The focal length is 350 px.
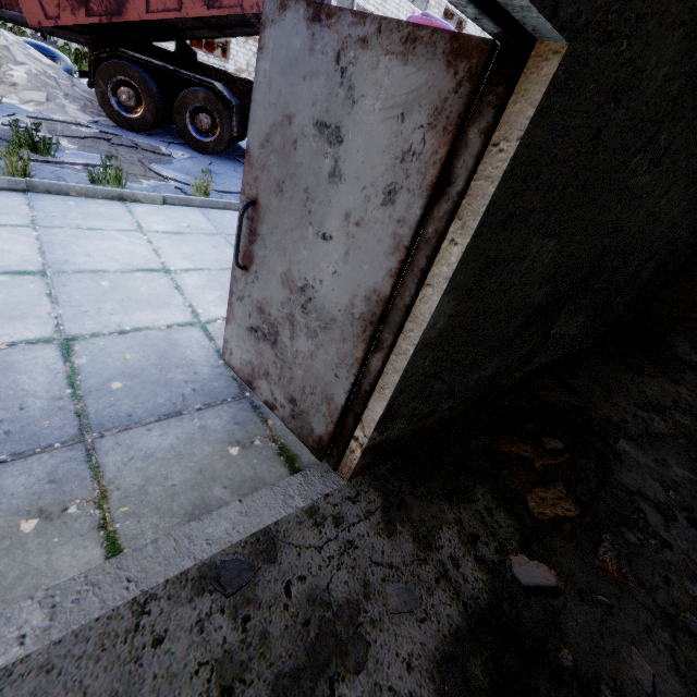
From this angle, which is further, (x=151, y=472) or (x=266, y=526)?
(x=151, y=472)

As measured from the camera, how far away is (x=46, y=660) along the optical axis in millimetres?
1256

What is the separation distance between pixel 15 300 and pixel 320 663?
3.30m

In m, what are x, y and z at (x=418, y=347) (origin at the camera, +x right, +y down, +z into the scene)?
(0.33, 0.00, 1.63)

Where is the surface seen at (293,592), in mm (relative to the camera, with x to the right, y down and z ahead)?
(-260, 1156, 1648)

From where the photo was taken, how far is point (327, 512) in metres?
2.02

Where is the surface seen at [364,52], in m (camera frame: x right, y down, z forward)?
(0.06, -1.15, 1.35)

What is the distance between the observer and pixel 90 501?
5.88 ft

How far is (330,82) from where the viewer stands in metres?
1.48

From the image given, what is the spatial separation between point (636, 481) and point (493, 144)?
338cm

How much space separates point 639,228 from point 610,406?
2.29 metres

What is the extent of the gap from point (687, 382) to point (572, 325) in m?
3.88

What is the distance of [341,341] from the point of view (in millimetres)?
1853

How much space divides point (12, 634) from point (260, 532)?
95 centimetres

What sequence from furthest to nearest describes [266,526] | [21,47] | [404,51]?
[21,47]
[266,526]
[404,51]

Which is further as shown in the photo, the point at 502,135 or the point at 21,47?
the point at 21,47

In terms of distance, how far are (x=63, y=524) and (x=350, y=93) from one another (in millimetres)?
2360

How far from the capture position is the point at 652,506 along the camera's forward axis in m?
2.89

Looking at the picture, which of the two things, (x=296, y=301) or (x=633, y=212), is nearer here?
(x=296, y=301)

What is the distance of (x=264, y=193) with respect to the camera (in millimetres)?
1932

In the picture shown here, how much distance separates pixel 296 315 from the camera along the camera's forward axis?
2.03m

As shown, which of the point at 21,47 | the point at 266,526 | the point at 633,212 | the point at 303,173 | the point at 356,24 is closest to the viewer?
the point at 356,24

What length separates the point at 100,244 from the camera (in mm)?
3779
